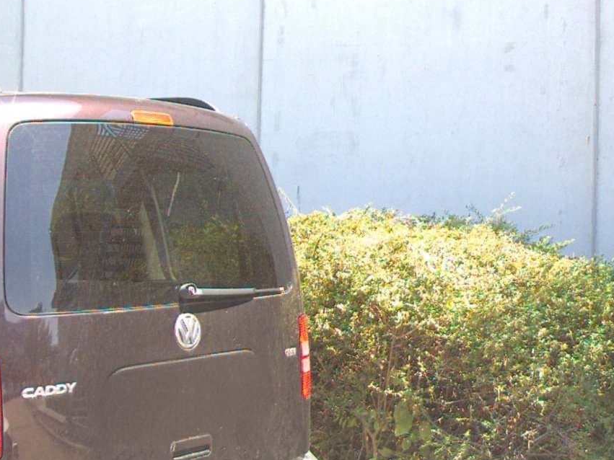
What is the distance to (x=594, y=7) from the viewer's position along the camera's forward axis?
7259 millimetres

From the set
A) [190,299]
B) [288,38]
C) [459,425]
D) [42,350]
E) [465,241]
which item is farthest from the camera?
[288,38]

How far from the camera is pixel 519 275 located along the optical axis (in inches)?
201

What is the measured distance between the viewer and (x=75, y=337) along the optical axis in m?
3.55

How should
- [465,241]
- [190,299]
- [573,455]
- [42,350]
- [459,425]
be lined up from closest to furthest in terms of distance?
[42,350] → [190,299] → [573,455] → [459,425] → [465,241]

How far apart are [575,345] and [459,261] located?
0.62 metres

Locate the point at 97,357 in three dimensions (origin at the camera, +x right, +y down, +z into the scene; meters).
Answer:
(-0.62, 0.36, 3.62)

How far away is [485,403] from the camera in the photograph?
17.4ft

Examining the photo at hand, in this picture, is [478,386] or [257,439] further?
[478,386]

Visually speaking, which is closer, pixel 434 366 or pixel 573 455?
pixel 573 455

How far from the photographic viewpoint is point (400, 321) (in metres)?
5.15

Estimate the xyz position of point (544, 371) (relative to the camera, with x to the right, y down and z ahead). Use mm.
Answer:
(995, 572, 4841)

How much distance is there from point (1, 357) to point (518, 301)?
2489 mm

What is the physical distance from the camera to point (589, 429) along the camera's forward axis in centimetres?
513

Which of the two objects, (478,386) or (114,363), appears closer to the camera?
(114,363)

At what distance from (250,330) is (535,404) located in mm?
1501

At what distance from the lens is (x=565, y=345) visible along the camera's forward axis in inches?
194

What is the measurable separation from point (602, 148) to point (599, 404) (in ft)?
9.46

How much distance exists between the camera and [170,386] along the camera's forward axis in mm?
3762

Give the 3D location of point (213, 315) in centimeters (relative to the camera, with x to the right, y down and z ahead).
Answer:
(-30, 26, 388)

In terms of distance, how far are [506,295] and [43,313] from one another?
2.18m

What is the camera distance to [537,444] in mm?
4889

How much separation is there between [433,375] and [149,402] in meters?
1.66
